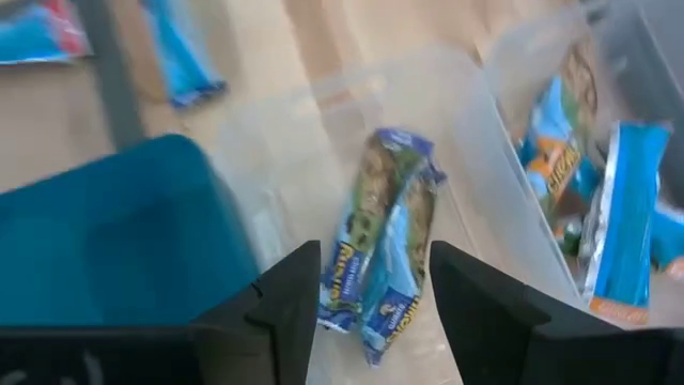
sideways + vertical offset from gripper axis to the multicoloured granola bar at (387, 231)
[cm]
The in-plane displacement from the gripper axis to the multicoloured granola bar at (387, 231) amounts to 1.7 centimeters to the right and 4.2 centimeters down.
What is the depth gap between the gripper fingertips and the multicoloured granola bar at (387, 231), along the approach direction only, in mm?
The approach depth from the fingertips to the multicoloured granola bar at (387, 231) is about 99 millimeters.
